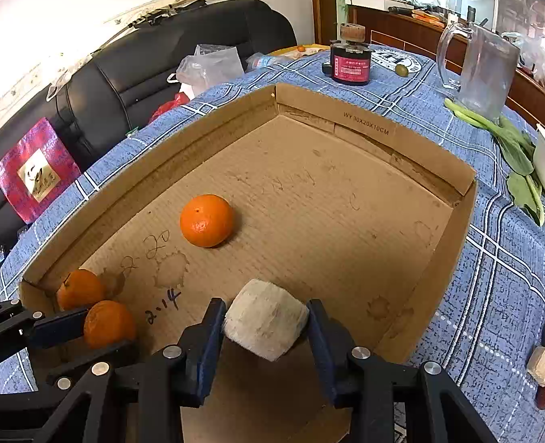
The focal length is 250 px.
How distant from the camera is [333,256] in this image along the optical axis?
0.14m

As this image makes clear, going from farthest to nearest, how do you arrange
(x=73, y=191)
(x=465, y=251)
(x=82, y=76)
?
1. (x=82, y=76)
2. (x=73, y=191)
3. (x=465, y=251)

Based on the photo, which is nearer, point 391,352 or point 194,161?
point 391,352

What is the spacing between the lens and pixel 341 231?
0.506 feet

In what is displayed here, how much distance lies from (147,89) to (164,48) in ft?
0.63

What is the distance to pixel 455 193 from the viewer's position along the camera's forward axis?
0.15m

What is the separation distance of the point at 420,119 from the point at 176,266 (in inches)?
11.58

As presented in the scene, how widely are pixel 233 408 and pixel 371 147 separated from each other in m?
0.21

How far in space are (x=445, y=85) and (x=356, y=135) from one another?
22.3 centimetres

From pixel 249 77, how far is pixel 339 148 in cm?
19.5

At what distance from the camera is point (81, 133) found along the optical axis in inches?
27.38

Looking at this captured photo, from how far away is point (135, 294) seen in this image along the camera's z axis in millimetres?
138

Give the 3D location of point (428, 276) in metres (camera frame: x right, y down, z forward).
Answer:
(0.091, 0.030, 0.121)

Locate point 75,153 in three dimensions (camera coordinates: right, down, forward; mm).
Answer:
(-747, -281, 701)

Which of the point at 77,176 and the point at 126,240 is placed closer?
the point at 126,240

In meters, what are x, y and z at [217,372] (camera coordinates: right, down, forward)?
(-0.028, 0.078, 0.109)

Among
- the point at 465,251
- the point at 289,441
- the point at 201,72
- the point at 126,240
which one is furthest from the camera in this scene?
the point at 201,72

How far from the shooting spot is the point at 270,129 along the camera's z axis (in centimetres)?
23.1

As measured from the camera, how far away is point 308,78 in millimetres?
297

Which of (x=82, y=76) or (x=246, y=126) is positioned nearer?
(x=246, y=126)

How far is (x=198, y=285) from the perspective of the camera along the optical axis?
0.457ft

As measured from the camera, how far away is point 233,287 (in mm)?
137

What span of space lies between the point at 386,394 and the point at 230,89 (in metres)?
0.33
